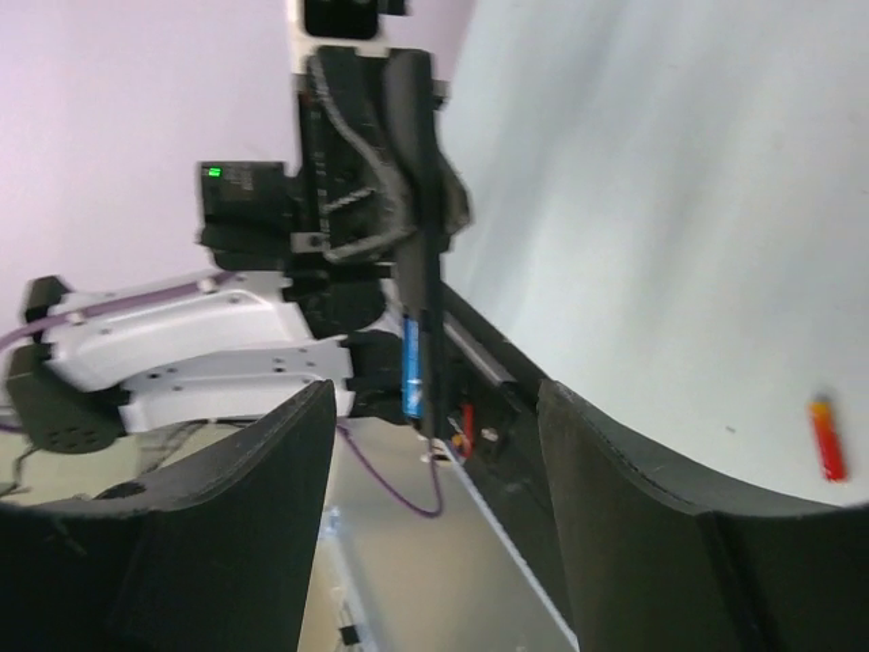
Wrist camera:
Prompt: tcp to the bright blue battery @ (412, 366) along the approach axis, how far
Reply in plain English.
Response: Looking down the gripper's axis, the fingertips are behind the bright blue battery @ (412, 366) by 48 millimeters.

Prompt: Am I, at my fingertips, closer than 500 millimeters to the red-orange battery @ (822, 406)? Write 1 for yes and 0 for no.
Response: 1

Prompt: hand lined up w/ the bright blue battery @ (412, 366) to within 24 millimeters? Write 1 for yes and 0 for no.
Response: 0

